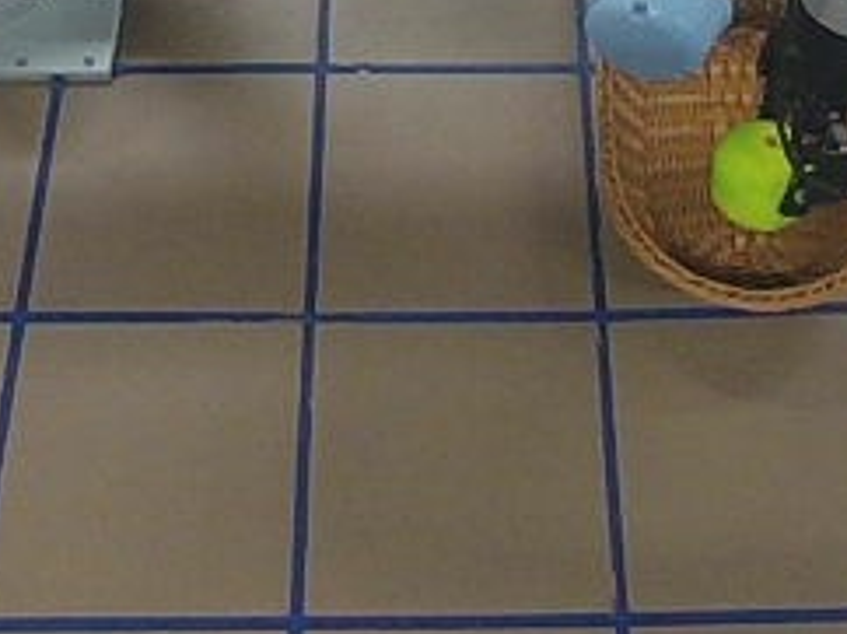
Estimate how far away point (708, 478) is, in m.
0.999
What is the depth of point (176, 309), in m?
1.071
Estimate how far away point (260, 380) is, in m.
1.040
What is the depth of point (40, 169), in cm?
113.5
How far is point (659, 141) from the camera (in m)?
1.122
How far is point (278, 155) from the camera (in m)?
1.143
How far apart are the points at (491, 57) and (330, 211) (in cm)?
21.1
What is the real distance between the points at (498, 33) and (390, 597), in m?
0.509
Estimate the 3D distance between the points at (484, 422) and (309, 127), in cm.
30.7
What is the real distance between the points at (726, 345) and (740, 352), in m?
0.012
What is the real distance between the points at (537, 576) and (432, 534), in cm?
8.4
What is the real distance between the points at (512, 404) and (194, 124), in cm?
38.0
